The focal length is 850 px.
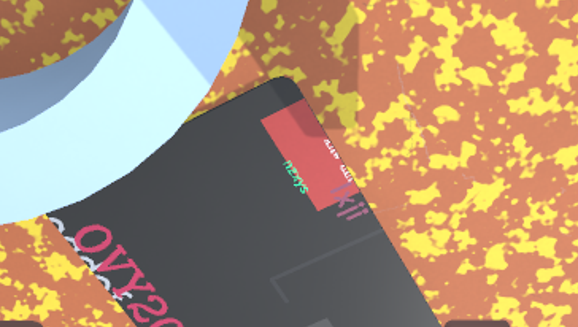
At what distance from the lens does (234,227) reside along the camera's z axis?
16.2cm

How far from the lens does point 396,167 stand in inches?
6.18

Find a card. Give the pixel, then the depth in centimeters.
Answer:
(265, 281), 16.9 centimeters

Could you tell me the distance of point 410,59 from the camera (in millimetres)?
146

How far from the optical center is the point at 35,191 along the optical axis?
13.1cm

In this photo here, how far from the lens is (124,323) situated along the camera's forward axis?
0.574ft

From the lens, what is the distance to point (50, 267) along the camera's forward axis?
0.17 metres

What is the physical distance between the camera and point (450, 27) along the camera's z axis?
143mm
